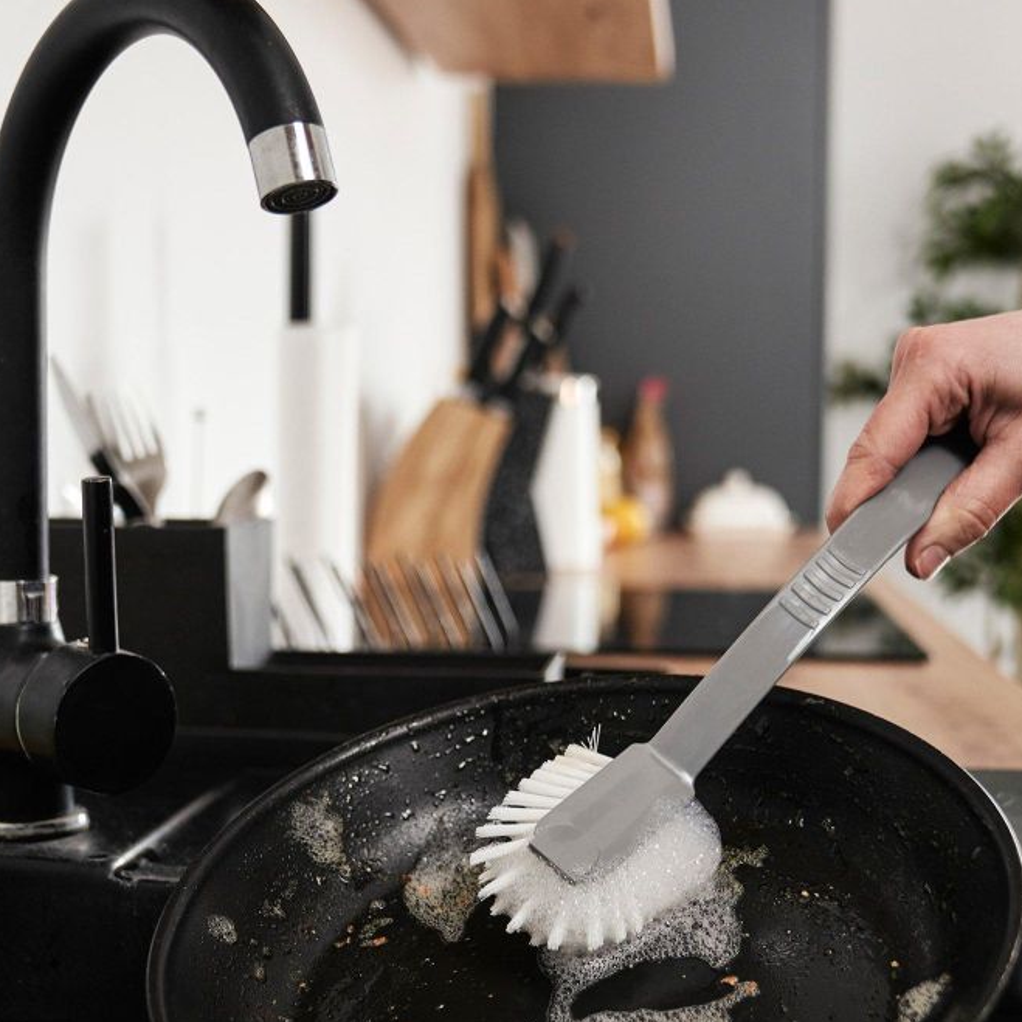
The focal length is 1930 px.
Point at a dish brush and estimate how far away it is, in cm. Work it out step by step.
Location: (644, 793)
Opposite edges: (515, 931), (966, 435)
Size in pixels = √((966 − 515)² + (931 − 435)²) = 670 px
Real size ≈ 19.1 cm
Depth = focal length × real size ÷ size in pixels = 1930 × 19.1 ÷ 670 = 55.0 cm
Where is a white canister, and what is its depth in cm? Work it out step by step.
Location: (569, 479)
Opposite edges: (568, 571), (574, 376)
Size in pixels = √((574 − 568)² + (571 − 376)²) = 195 px
Real size ≈ 19.6 cm
Depth = focal length × real size ÷ size in pixels = 1930 × 19.6 ÷ 195 = 194.0 cm
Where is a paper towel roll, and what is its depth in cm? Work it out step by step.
Location: (317, 476)
Opposite edges: (312, 645), (320, 323)
Size in pixels = √((320 − 312)² + (645 − 323)²) = 322 px
Real size ≈ 20.3 cm
Depth = focal length × real size ÷ size in pixels = 1930 × 20.3 ÷ 322 = 121.7 cm
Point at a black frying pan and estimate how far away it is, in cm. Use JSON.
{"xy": [816, 926], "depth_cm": 54.6}
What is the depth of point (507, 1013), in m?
0.530
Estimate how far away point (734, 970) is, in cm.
53.7
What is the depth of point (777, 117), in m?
2.657
